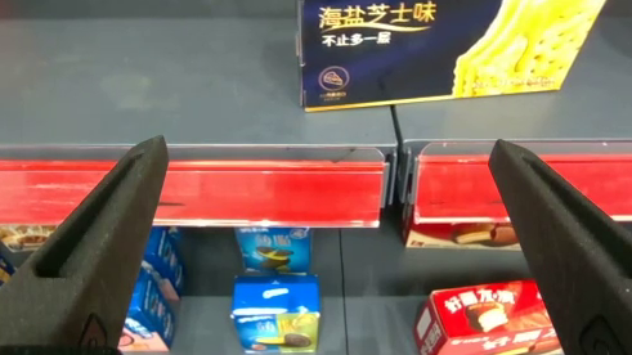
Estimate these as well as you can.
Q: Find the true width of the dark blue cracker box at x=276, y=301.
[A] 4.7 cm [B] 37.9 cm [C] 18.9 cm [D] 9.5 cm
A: [D] 9.5 cm
